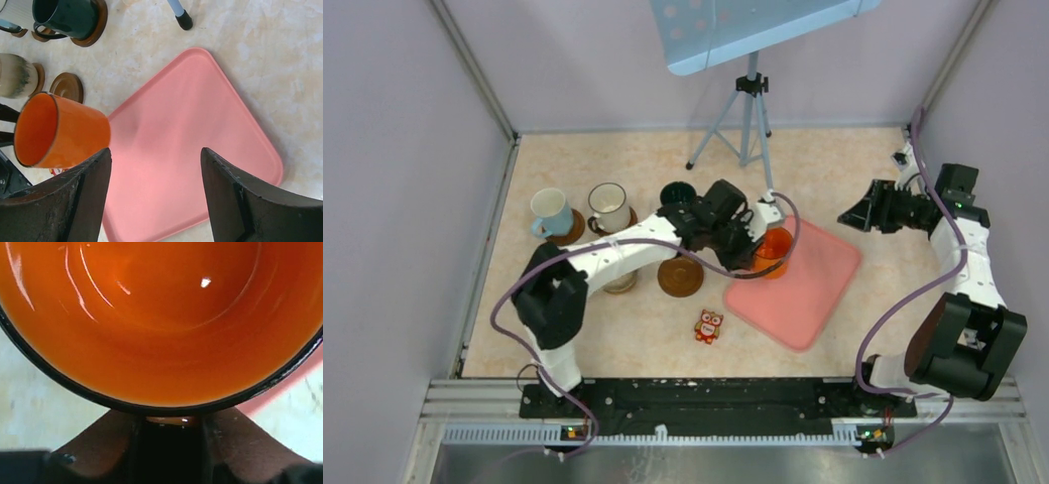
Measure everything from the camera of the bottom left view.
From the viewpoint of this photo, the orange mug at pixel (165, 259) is 14 cm away.
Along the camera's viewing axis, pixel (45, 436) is 26 cm out.
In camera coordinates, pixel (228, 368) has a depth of 11 cm.
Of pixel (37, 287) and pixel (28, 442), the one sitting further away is pixel (28, 442).
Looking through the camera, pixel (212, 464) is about 8 cm away.
